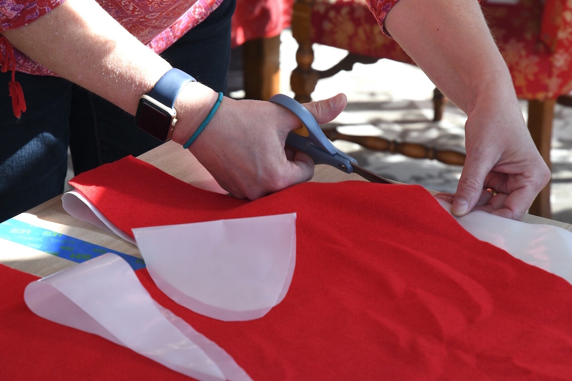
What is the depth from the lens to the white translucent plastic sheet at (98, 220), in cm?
158.3
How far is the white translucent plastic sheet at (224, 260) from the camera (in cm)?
149.6
